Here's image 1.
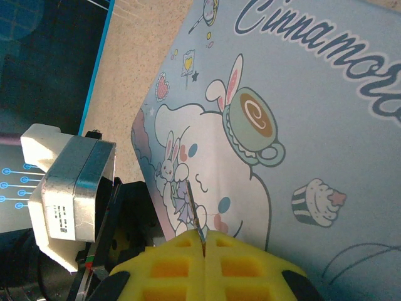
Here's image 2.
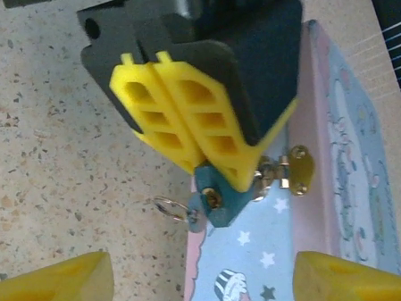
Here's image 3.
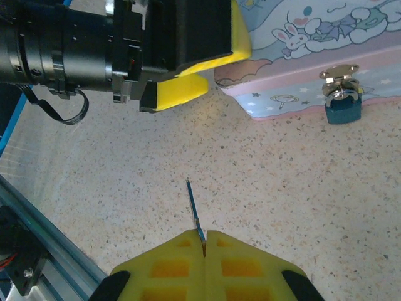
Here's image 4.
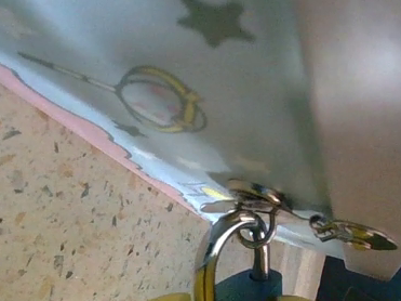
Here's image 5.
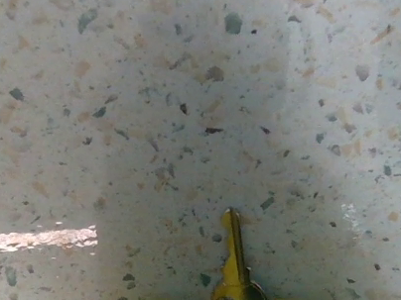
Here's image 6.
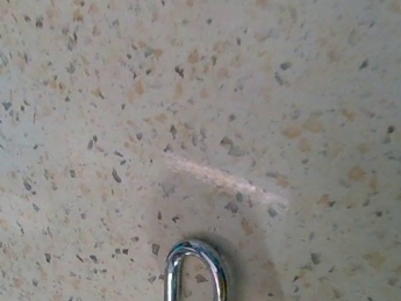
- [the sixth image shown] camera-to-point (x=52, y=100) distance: 13 cm
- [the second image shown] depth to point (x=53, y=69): 18 cm
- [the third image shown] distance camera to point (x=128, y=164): 33 cm
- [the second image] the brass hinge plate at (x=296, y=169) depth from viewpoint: 16 cm
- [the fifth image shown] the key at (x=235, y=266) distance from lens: 9 cm
